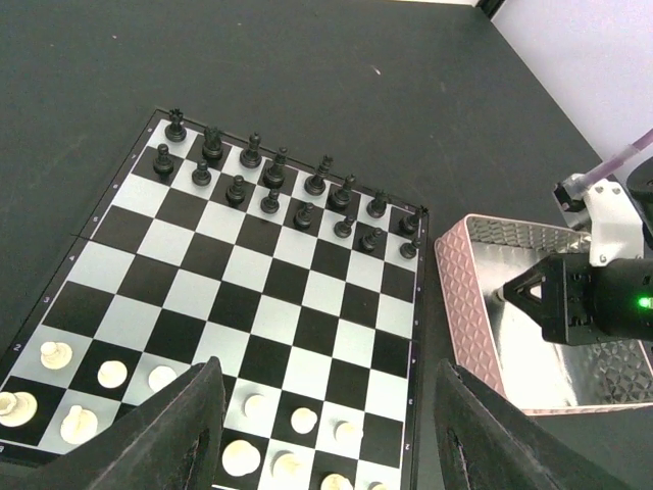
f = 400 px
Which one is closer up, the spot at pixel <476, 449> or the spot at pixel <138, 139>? The spot at pixel <476, 449>
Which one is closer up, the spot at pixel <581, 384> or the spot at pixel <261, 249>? The spot at pixel <261, 249>
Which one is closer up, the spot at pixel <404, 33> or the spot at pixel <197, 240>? The spot at pixel <197, 240>
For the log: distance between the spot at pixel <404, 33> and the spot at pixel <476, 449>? 61.6 cm
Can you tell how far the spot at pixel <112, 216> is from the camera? 29.2 cm
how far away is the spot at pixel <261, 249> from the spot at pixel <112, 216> 11.1 cm
